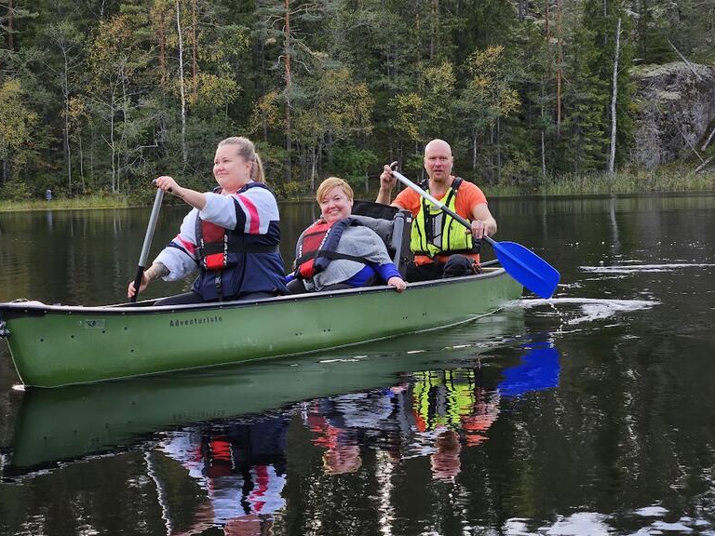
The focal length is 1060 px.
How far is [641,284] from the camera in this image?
39.0ft

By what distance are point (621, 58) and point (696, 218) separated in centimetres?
2761

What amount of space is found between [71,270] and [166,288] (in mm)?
2583

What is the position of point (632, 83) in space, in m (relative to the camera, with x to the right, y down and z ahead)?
(12.96, -8.71, 50.22)

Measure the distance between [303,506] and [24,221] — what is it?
26647 mm

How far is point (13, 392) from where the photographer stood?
678cm

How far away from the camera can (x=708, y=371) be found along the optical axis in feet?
22.8

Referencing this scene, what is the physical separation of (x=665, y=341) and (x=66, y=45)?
36547 mm

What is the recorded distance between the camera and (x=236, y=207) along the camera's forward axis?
6880 millimetres

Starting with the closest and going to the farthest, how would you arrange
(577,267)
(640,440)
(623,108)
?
(640,440)
(577,267)
(623,108)

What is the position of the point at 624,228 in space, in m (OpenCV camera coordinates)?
(5.21, -0.77, 20.80)

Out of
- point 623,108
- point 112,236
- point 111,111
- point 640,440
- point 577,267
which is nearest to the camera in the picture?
point 640,440

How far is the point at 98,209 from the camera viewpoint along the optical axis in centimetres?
3748

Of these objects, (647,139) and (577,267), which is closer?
(577,267)

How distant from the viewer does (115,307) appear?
22.1ft

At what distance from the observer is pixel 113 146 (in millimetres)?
39293

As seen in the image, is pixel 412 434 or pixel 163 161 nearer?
pixel 412 434

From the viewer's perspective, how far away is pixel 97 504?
4350mm

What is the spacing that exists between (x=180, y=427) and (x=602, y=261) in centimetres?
983

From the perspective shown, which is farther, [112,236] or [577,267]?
[112,236]

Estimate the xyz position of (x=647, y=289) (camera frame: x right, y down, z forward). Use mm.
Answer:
(3097, 234, 11381)

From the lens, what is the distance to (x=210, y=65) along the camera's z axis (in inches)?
1650

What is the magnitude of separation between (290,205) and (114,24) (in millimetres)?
9662
